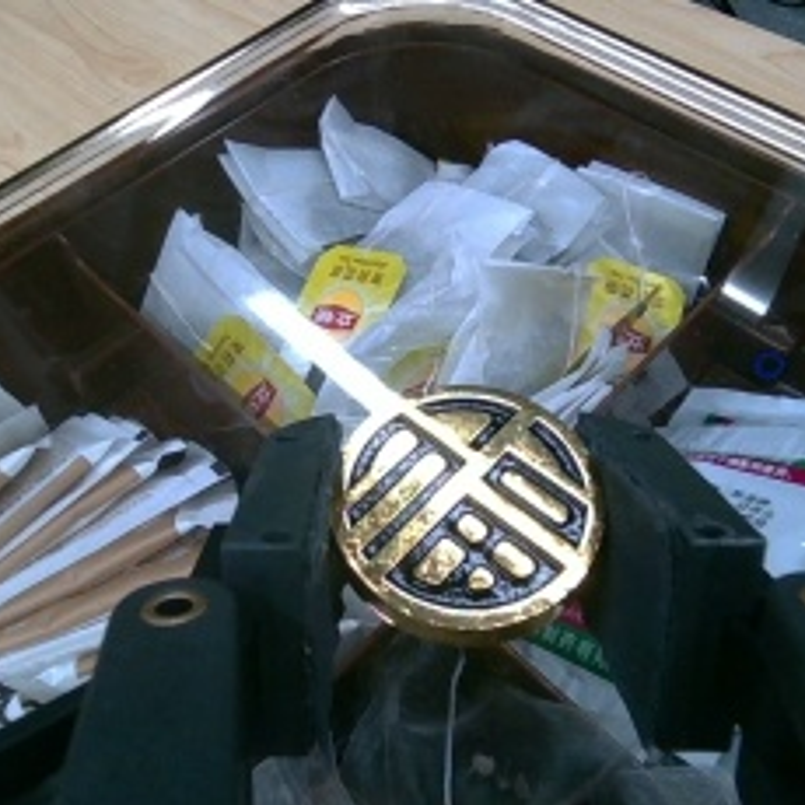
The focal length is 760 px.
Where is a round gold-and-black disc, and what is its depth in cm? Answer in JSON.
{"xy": [467, 530], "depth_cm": 8.6}
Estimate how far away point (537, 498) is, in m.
0.09
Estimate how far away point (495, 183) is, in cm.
20.3
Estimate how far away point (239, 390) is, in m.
0.18
